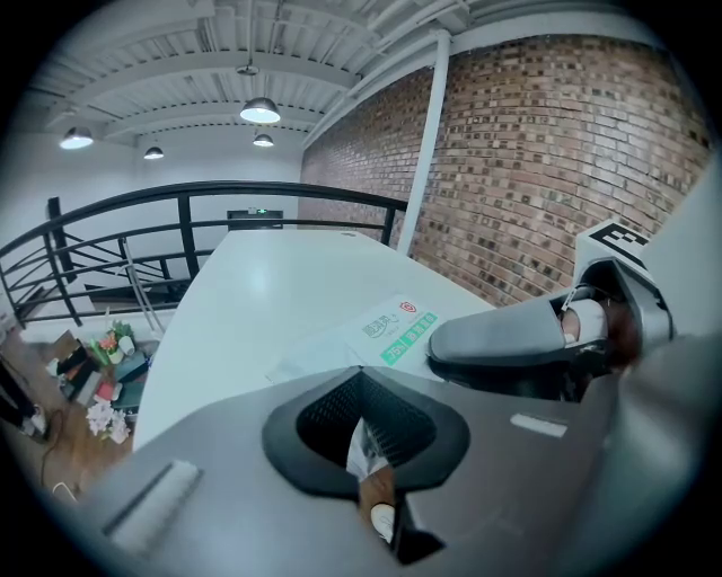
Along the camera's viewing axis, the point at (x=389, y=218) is 132.3 centimetres out.
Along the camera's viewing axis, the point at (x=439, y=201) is 112.4 centimetres out.
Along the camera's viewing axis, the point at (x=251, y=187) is 78.0 centimetres out.
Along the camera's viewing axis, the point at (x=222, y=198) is 410.7 centimetres out.
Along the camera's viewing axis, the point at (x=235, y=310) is 21.4 centimetres out.
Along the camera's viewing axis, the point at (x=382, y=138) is 152.5 centimetres out.
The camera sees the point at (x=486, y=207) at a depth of 84.4 centimetres.
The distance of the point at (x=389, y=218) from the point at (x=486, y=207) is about 71.7 centimetres.
